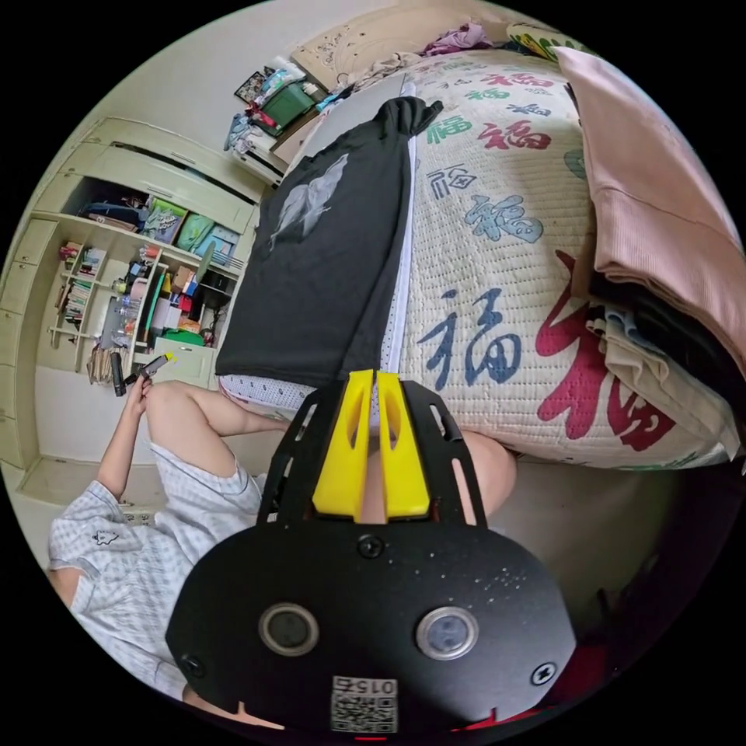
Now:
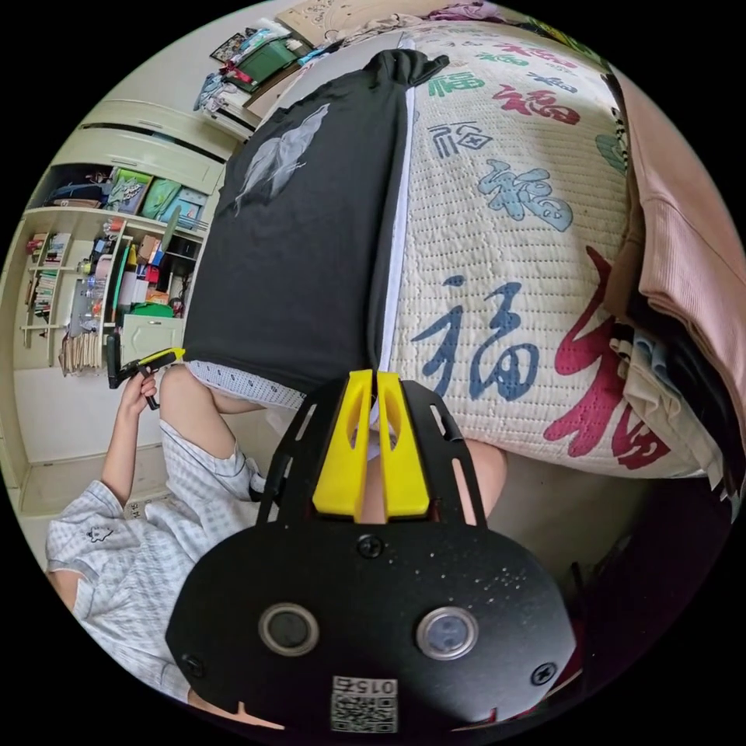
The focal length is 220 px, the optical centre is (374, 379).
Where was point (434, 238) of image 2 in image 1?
[433, 263]
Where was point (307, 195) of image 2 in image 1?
[333, 235]
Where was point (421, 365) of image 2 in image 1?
[425, 362]
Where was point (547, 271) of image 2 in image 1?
[522, 276]
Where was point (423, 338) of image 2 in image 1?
[426, 340]
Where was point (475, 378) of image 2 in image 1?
[469, 367]
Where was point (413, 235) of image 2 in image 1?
[416, 262]
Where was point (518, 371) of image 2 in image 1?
[505, 357]
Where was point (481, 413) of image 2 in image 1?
[478, 397]
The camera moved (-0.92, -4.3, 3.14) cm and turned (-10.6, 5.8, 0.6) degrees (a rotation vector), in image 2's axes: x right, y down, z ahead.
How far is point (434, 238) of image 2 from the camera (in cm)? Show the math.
Same point in image 1: (433, 263)
Lens distortion: too large to triangulate
Estimated depth ≈ 15.6 cm
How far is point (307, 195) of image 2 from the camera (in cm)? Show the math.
Same point in image 1: (333, 235)
Lens distortion: too large to triangulate
Estimated depth ≈ 20.1 cm
